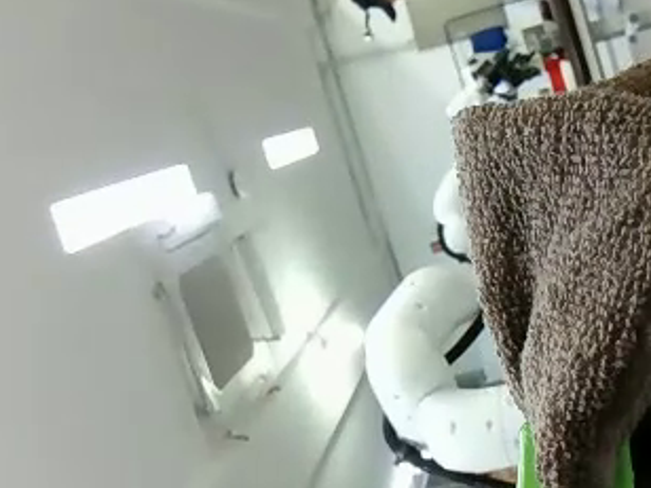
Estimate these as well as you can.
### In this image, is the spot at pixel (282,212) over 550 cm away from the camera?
no

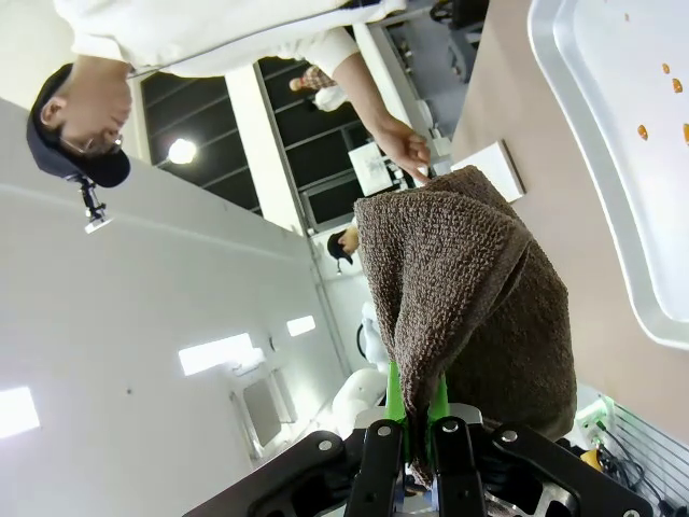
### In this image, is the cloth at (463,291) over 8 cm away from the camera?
yes

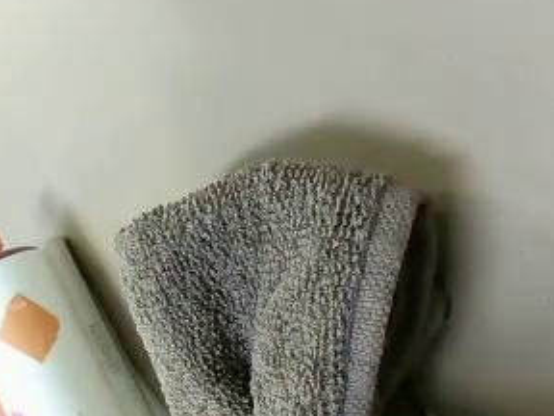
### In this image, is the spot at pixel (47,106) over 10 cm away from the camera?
yes

